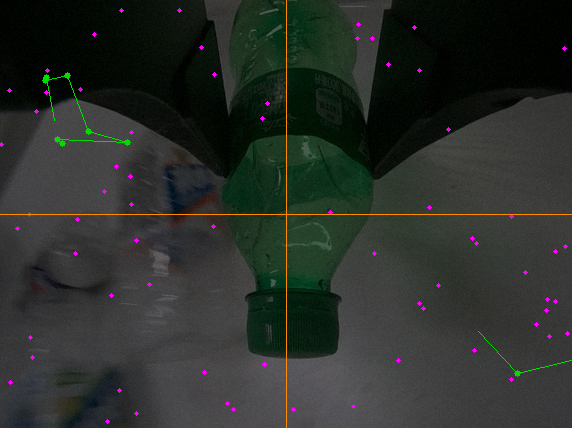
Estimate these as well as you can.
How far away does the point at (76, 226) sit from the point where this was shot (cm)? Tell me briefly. Somewhere near 31.5 centimeters.
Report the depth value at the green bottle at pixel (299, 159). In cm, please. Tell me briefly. About 11.1 centimeters from the camera.
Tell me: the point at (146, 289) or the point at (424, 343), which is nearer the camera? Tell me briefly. It looks like the point at (424, 343) is nearer.
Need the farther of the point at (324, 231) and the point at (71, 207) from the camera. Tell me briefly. The more distant is the point at (71, 207).
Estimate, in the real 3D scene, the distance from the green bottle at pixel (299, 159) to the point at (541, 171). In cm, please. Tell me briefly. 13.6 centimeters or so.
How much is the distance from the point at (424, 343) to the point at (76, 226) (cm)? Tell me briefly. About 30.0 centimeters, straight-line.
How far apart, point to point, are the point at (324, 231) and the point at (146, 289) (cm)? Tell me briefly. Somewhere around 26.2 centimeters.
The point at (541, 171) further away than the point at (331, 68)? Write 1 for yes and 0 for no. 1
